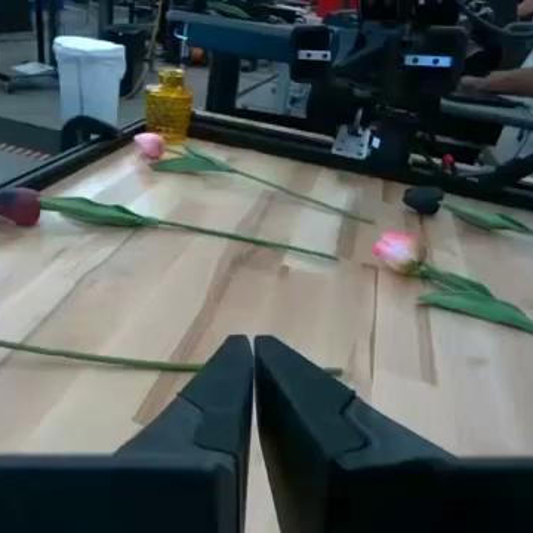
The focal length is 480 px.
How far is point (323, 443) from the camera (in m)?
0.06
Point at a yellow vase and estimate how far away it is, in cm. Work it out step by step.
Location: (168, 95)
Opposite edges: (145, 105), (191, 105)
Span in the image = 191 - 145 = 46 px
Real span ~ 6.7 cm
Distance = focal length * real span / span in the image = 480 * 6.7 / 46 = 69.9 cm
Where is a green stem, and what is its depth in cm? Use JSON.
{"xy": [165, 222], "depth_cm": 48.1}
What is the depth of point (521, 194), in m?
0.65
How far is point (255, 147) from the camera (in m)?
0.73
